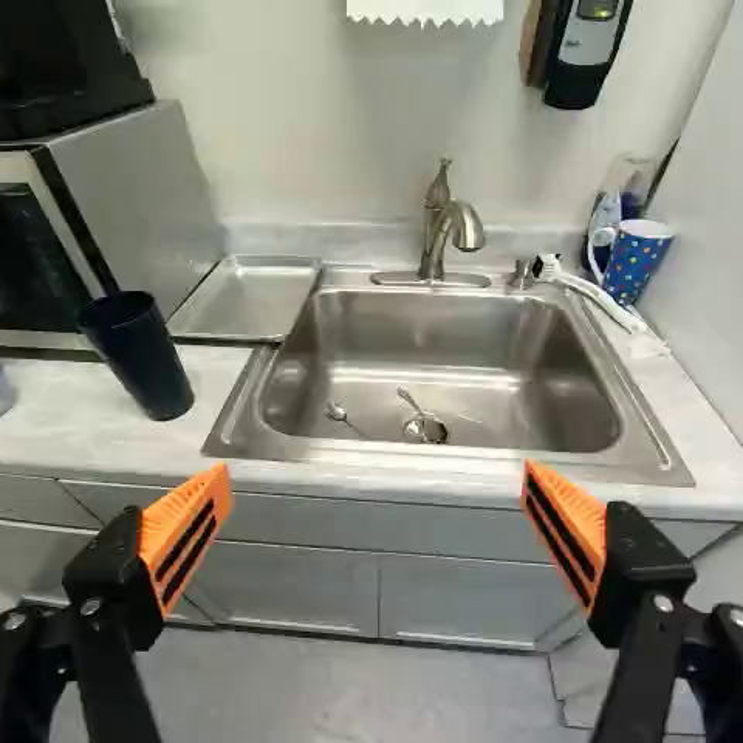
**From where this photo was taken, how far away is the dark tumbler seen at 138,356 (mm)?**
Roughly 419 mm.

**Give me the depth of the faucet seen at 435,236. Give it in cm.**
Roughly 65.9 cm.

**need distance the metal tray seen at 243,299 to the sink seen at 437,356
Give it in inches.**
Roughly 16.6 in.

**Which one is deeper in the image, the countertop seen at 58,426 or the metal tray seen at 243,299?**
The metal tray.

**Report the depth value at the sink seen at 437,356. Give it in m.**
Roughly 0.812 m.

